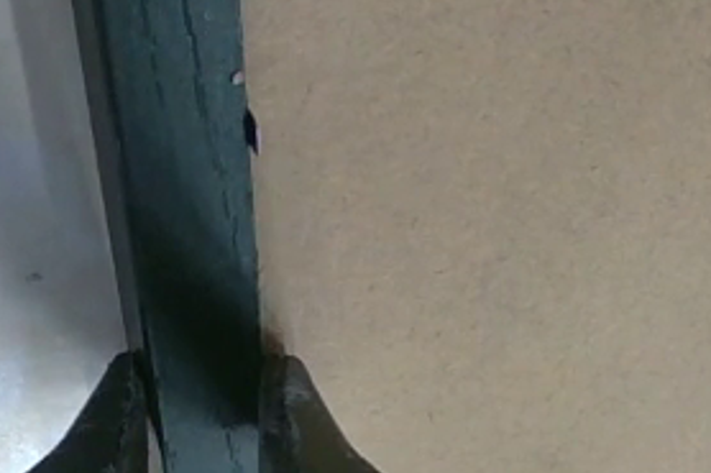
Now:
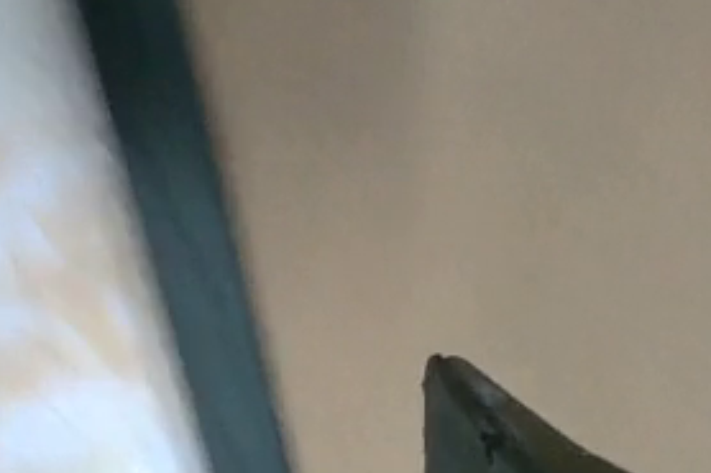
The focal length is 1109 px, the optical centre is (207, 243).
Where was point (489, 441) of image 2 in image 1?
on the gripper
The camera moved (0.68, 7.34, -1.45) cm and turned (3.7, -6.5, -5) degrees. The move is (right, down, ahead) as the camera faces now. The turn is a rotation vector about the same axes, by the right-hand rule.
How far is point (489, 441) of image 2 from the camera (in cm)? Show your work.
In image 1: it moves with the camera, so can't triangulate
Depth ≈ 11.6 cm
